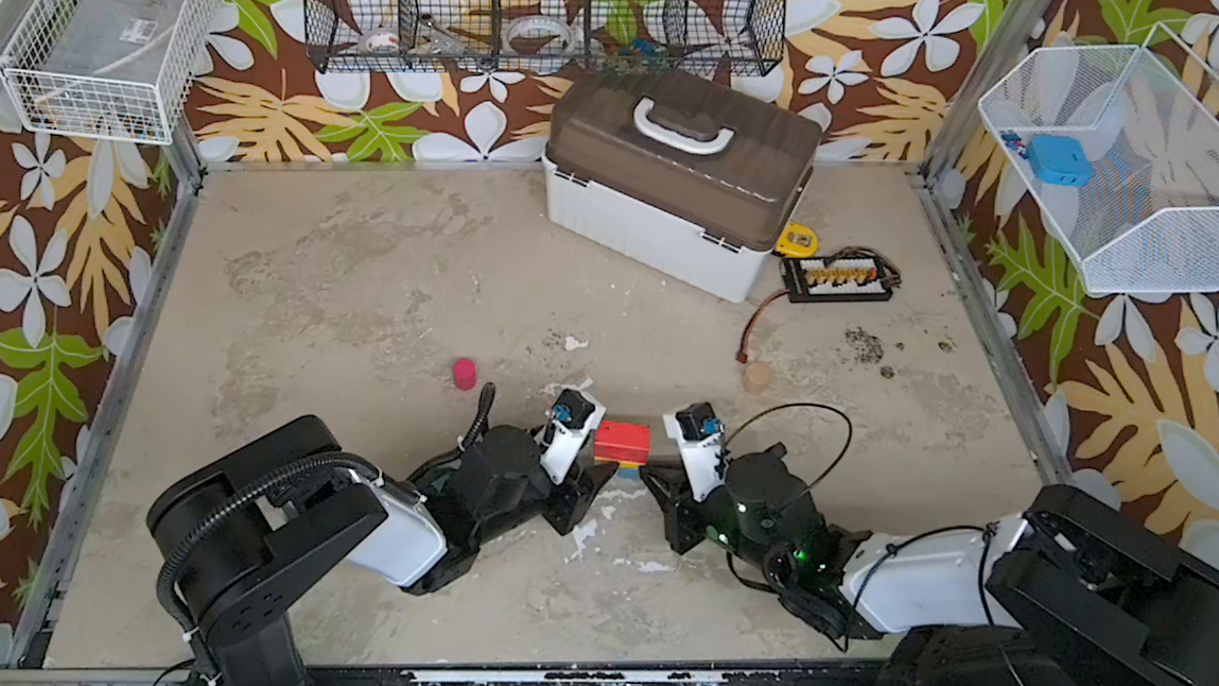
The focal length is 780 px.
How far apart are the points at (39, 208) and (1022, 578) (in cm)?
98.2
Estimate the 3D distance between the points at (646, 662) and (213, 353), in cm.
64.8
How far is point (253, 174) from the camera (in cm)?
124.4
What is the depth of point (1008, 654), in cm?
55.3
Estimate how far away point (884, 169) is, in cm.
126.1
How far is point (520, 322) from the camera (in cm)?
104.6
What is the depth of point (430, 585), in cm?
68.5
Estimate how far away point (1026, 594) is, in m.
0.462
